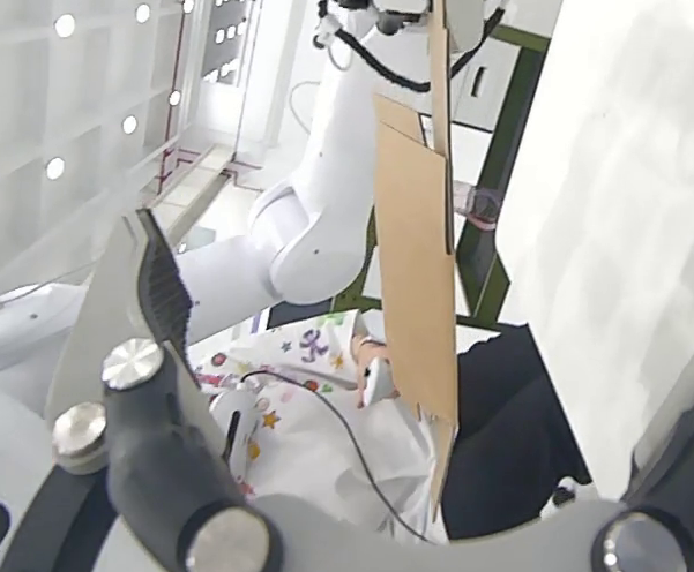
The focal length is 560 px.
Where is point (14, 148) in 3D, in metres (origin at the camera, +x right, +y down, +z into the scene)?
(-3.106, -1.299, 5.498)

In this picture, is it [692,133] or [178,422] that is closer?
[178,422]

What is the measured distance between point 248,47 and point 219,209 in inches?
81.77

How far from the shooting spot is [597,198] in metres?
0.468

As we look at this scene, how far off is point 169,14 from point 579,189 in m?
7.570

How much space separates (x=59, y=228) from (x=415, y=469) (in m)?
6.271

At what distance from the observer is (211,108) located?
23.718 ft

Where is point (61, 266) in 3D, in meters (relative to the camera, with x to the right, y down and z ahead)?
(-3.006, -0.241, 6.440)

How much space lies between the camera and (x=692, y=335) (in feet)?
1.072

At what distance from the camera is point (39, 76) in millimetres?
5460

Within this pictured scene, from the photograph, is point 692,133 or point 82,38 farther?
point 82,38

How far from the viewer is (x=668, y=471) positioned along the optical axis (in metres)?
0.064

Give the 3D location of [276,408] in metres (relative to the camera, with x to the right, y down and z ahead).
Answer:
(-0.118, 0.203, 1.025)

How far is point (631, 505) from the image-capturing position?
6.3 centimetres

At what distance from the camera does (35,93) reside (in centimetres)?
546.7

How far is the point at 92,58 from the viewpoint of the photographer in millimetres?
5969

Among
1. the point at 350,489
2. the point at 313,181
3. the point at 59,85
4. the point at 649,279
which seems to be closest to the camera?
the point at 649,279

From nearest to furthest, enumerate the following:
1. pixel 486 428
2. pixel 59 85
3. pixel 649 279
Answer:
pixel 649 279
pixel 486 428
pixel 59 85

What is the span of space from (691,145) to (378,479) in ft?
2.462

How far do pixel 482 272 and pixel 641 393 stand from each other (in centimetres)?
80.7

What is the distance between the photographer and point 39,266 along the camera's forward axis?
6.186 meters

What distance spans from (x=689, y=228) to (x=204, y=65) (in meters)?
7.655

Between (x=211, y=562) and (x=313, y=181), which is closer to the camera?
(x=211, y=562)
